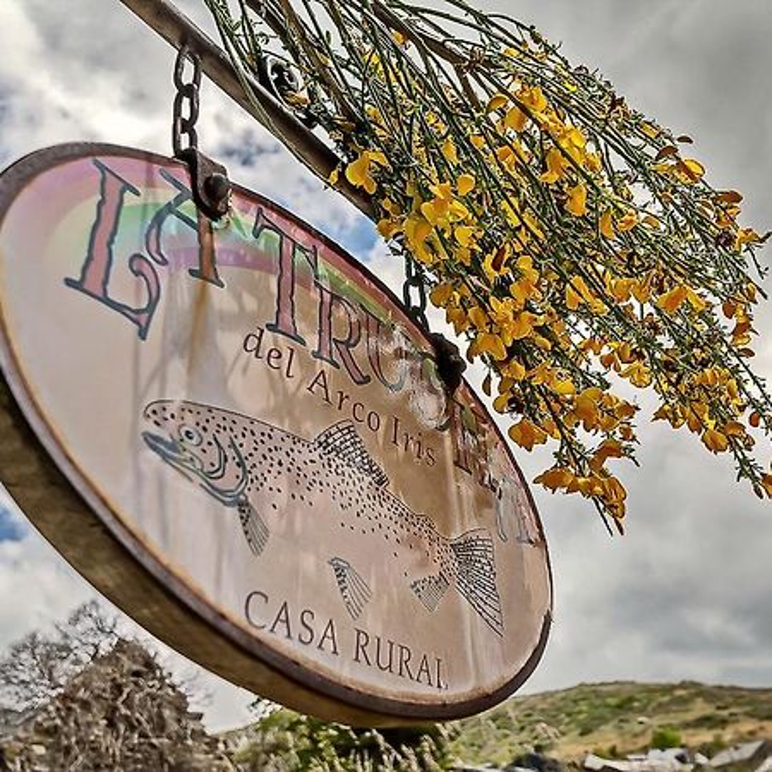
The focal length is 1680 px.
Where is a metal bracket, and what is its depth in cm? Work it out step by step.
Position in the image: (206, 182)
Edges: (191, 148), (222, 215)
Apparent size = sqrt((222 - 191)^2 + (215 - 148)^2) = 74 px
Actual size ≈ 8.0 cm
Distance from the camera = focal length * actual size / apparent size = 1680 * 8.0 / 74 = 181.6 cm
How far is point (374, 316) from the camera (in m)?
2.01
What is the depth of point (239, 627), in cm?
157.0
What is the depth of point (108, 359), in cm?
157.7
